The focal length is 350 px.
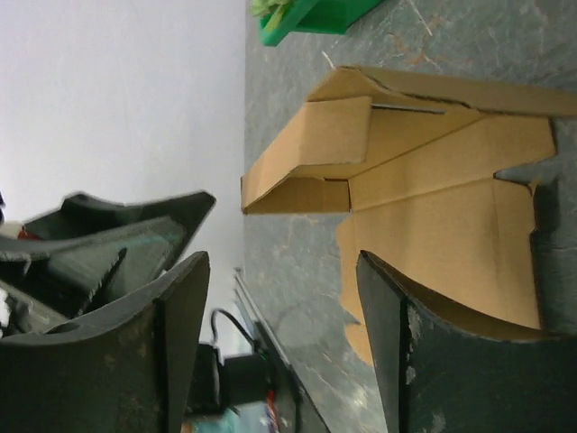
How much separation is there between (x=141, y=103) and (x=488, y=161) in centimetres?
63.2

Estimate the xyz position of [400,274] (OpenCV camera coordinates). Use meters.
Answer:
(0.037, 0.019, 0.115)

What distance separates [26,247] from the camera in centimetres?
19.5

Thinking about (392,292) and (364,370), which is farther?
(364,370)

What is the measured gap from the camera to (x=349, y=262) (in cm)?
26.3

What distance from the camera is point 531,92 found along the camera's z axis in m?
0.12

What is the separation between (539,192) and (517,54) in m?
0.06

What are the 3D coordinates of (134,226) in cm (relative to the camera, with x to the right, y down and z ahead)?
(-8.6, 0.6, 19.9)

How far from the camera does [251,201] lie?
0.677ft

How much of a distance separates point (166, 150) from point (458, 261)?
0.61m

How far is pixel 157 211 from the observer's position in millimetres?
270

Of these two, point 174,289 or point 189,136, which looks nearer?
point 174,289

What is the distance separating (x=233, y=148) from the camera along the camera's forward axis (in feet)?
2.31

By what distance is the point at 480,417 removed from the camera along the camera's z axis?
62 mm

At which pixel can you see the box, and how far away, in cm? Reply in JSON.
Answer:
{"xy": [433, 188], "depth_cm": 18.2}

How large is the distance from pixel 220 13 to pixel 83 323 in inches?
27.81

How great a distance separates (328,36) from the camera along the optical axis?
0.971ft

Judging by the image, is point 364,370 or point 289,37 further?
point 289,37
